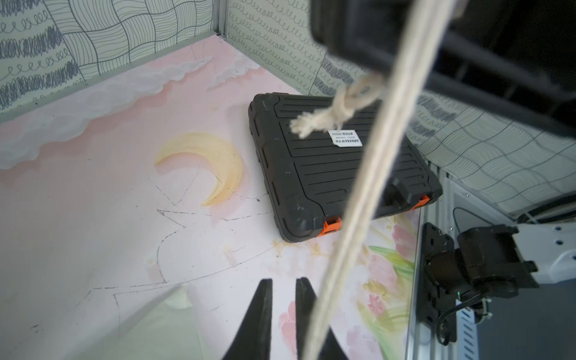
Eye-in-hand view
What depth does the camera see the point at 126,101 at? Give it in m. Estimated at 0.392 m.
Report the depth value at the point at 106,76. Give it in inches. I'd say 16.7 in.
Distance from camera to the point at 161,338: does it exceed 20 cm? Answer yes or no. yes
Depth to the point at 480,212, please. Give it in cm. The depth is 54.6 cm.
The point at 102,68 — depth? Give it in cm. Depth: 42.3 cm.
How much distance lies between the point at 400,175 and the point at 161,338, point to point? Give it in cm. About 45.6 cm apart.
